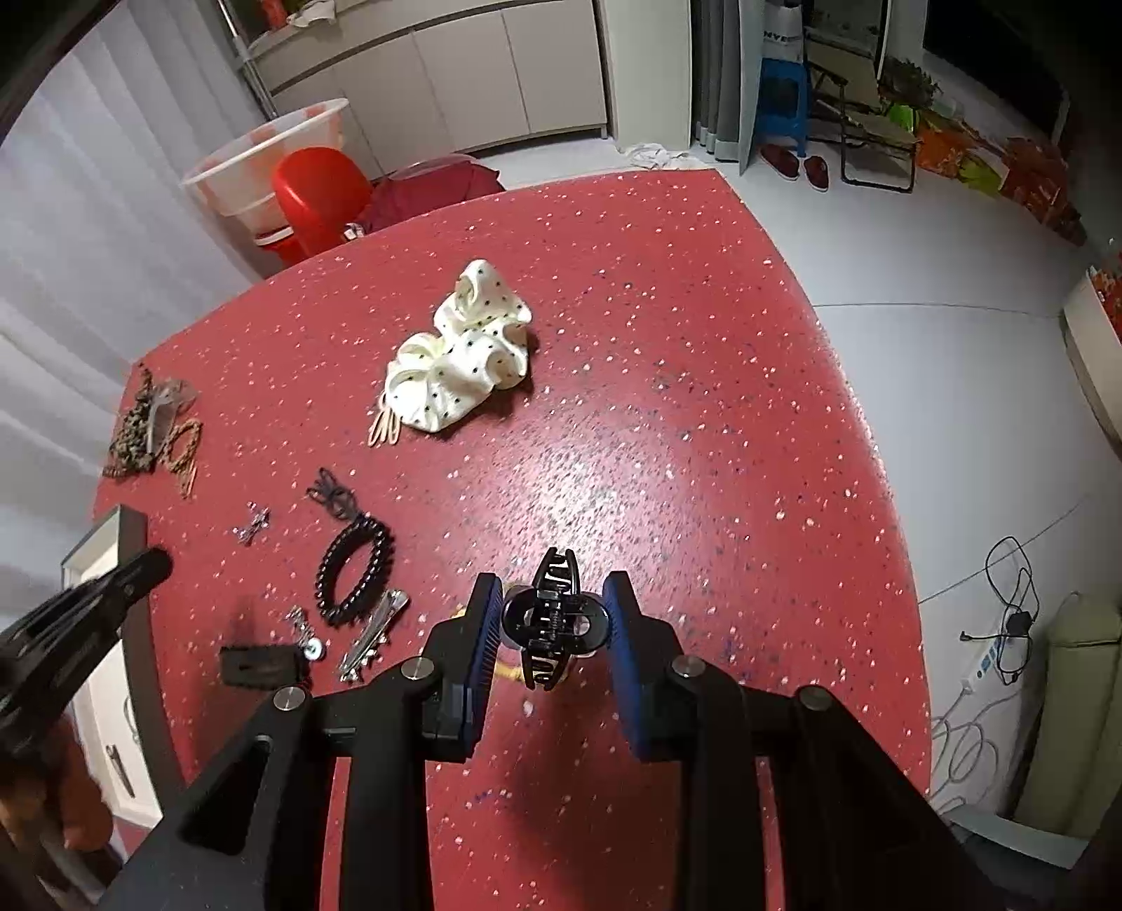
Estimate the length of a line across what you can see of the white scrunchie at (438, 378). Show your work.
Actual span ~ 9.6 cm
Edges: (409, 425), (517, 295)
Apparent span = sqrt((517 - 409)**2 + (425 - 295)**2) = 169 px
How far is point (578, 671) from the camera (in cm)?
18.8
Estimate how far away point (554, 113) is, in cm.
114.5
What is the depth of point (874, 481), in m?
0.19
